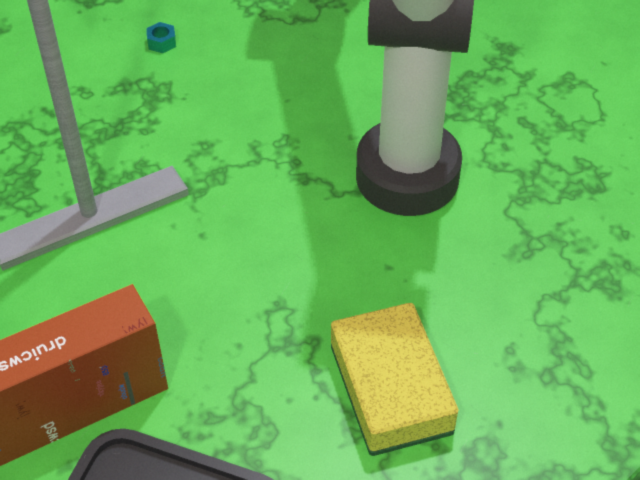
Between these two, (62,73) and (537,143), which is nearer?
(62,73)

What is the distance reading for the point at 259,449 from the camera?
0.783 metres

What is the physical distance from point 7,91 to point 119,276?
24.4 centimetres

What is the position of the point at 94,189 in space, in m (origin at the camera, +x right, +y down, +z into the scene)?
(-0.187, -0.042, 0.938)

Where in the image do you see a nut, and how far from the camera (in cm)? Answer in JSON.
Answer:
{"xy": [161, 37], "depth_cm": 106.0}

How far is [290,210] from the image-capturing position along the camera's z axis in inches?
36.32

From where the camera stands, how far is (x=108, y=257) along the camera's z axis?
892 mm

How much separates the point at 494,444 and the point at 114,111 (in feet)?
1.472

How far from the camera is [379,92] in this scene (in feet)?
3.318

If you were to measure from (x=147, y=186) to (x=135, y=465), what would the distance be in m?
0.250

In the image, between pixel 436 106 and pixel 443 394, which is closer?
pixel 443 394

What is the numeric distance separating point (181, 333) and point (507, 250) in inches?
10.39

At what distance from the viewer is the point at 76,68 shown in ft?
3.389

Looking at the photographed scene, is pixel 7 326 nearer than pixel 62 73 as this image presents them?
No

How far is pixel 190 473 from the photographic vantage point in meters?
0.768

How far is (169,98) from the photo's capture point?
1007 mm

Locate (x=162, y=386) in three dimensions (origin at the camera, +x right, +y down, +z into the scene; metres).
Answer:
(-0.112, 0.104, 0.807)

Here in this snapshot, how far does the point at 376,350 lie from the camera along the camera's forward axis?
79.6 cm
